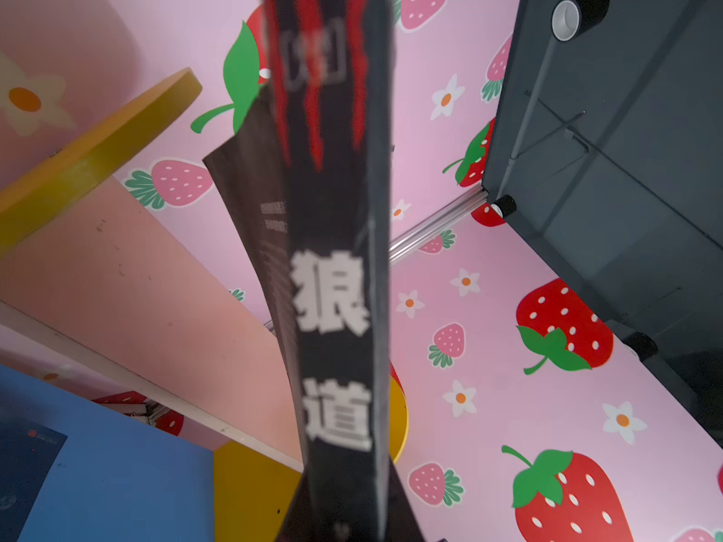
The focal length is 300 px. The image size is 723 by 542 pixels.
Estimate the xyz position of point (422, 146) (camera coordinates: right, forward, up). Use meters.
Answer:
(0.106, 0.547, 0.204)

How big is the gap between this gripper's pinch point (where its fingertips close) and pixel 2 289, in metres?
0.196

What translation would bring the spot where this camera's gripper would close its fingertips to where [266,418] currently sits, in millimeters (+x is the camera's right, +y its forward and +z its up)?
(-102, 237, -98)

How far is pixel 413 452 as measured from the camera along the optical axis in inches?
23.06

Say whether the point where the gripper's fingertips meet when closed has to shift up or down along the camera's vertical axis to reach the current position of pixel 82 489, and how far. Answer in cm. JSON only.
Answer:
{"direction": "down", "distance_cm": 20.2}

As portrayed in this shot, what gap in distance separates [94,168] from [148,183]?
248mm

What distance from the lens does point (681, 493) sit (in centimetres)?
48.6

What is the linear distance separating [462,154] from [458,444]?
531 millimetres

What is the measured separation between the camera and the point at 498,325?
64.1 cm

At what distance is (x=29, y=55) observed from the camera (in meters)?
0.234

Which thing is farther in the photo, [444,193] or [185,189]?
[444,193]

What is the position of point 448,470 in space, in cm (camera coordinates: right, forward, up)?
(16.3, 56.2, -35.1)

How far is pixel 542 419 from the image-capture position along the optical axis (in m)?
0.562

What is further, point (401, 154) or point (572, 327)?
point (572, 327)

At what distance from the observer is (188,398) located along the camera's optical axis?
0.231 meters

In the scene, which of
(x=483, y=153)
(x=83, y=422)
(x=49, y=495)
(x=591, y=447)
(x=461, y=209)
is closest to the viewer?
(x=49, y=495)

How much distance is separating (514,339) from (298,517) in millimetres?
654

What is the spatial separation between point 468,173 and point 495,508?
2.012 feet

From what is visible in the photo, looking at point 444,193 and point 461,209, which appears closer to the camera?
point 444,193

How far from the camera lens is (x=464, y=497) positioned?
1.779ft

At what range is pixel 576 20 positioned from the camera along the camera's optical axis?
146.4cm

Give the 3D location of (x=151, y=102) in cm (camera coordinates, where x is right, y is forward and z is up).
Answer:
(-11.2, 16.2, 8.4)

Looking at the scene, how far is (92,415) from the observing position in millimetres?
417

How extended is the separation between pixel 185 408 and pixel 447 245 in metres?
0.631

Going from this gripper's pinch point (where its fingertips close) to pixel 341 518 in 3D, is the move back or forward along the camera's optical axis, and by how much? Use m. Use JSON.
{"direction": "back", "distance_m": 0.034}

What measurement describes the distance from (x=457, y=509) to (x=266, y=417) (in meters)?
0.428

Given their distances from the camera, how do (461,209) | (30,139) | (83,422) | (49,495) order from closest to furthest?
(30,139)
(49,495)
(83,422)
(461,209)
